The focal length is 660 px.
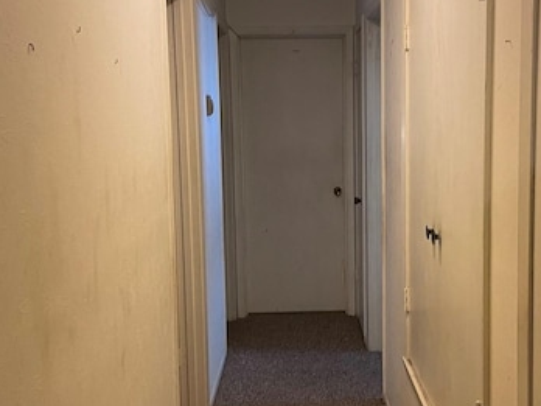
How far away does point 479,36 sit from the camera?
1.48 meters

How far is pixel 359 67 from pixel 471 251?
2.93 meters

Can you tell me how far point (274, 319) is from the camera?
487cm

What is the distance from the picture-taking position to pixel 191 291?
3105 millimetres

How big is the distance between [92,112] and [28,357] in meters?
0.56

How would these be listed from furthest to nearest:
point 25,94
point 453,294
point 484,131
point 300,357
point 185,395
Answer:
point 300,357
point 185,395
point 453,294
point 484,131
point 25,94

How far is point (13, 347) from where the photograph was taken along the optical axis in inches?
39.5

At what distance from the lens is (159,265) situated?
2.13 metres

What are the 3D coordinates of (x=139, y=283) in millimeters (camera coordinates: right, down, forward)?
(-356, 221, 1837)

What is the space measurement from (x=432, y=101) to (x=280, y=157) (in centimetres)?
291

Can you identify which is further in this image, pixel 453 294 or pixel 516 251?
pixel 453 294

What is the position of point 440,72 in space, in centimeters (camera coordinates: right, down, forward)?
(49, -38, 190)

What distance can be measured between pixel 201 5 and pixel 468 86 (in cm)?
191

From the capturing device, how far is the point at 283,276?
4999 mm

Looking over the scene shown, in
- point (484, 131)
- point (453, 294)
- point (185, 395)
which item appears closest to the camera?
point (484, 131)

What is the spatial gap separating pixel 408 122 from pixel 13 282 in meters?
1.74

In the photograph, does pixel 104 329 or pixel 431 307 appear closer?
pixel 104 329

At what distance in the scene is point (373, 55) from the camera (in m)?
3.87

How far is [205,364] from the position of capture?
317cm

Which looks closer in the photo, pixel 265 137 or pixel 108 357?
pixel 108 357

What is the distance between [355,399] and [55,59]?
2.66 metres

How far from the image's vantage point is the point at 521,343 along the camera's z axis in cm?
120

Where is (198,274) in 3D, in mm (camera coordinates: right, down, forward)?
(-335, 335, 3127)
